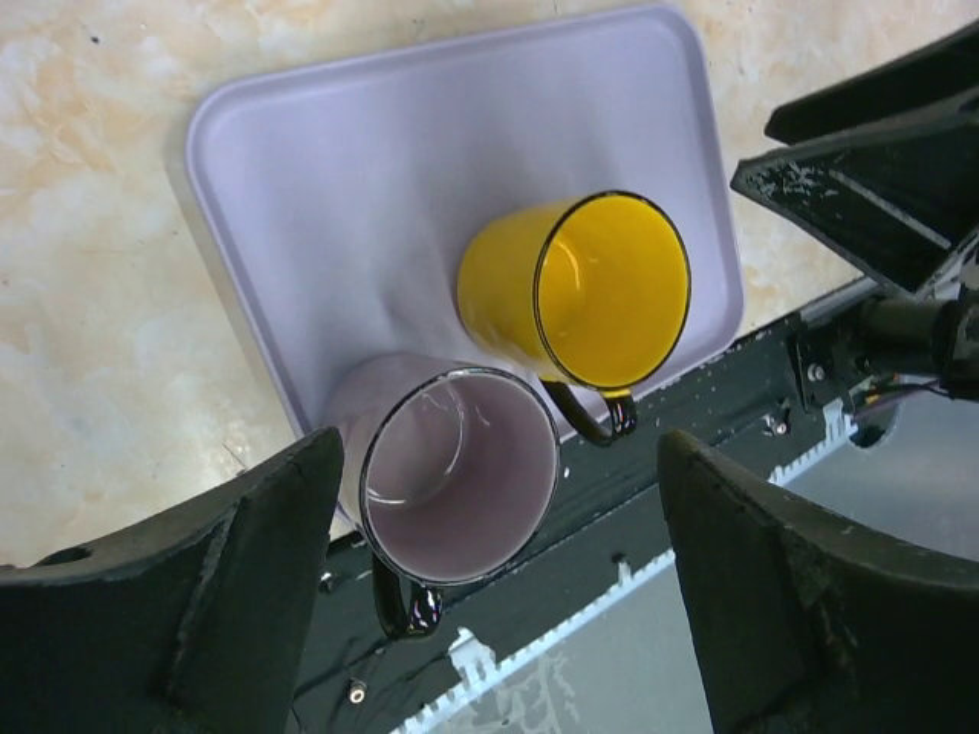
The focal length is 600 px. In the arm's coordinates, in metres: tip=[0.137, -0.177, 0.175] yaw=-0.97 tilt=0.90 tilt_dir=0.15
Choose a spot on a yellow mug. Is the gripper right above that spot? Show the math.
Yellow mug: pixel (572, 289)
Where the gripper would land: (391, 402)
Offset right in the image ≈ 0.128 m
Offset up in the image ≈ 0.047 m
Image right, in the arm's axes = (cos(yaw), sin(yaw)) = (cos(-0.97), sin(-0.97)) = (0.565, -0.825)
Image up, in the arm's axes = (-sin(yaw), cos(yaw)) = (0.825, 0.565)
Move = offset right × image right + offset up × image up = 0.128 × (0.565, -0.825) + 0.047 × (0.825, 0.565) = (0.111, -0.079) m
Target = tip + move = (0.137, -0.177) + (0.111, -0.079) = (0.248, -0.256) m
Length of the move = √(0.111² + (-0.079)²) = 0.136 m
Lined up (within 0.02 m)? 0.136 ≥ 0.02, so no
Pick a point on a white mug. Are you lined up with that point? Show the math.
White mug: pixel (450, 442)
Where the gripper would land: (391, 402)
Offset right in the image ≈ 0.054 m
Offset up in the image ≈ -0.033 m
Image right, in the arm's axes = (cos(yaw), sin(yaw)) = (cos(-0.97), sin(-0.97)) = (0.565, -0.825)
Image up, in the arm's axes = (-sin(yaw), cos(yaw)) = (0.825, 0.565)
Move = offset right × image right + offset up × image up = 0.054 × (0.565, -0.825) + (-0.033) × (0.825, 0.565) = (0.003, -0.063) m
Target = tip + move = (0.137, -0.177) + (0.003, -0.063) = (0.140, -0.240) m
Length of the move = √(0.003² + (-0.063)²) = 0.063 m
Lined up (within 0.02 m)? 0.063 ≥ 0.02, so no
